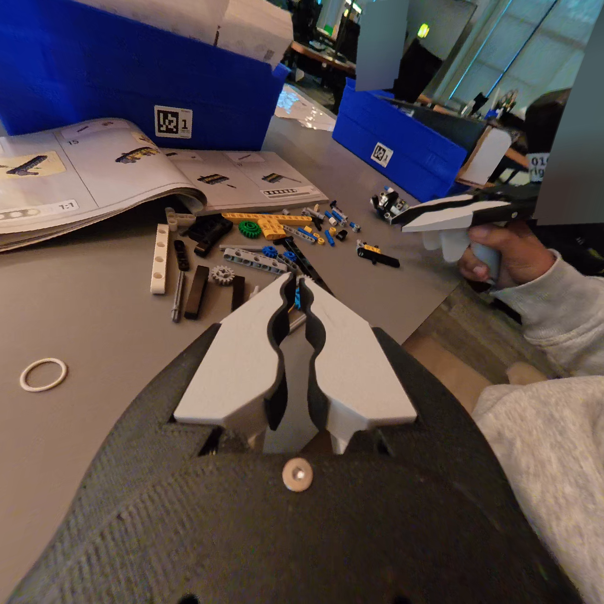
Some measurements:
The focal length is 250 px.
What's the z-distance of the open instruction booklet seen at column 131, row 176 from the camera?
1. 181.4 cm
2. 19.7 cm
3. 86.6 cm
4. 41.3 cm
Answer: 2
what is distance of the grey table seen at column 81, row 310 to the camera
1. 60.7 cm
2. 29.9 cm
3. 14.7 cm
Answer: 3
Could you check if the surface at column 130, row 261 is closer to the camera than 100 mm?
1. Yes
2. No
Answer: 2
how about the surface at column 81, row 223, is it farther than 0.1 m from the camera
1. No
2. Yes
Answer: 2
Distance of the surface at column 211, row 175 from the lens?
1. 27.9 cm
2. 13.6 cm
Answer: 1
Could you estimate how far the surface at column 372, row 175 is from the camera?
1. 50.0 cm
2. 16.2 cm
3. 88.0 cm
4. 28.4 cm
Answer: 1
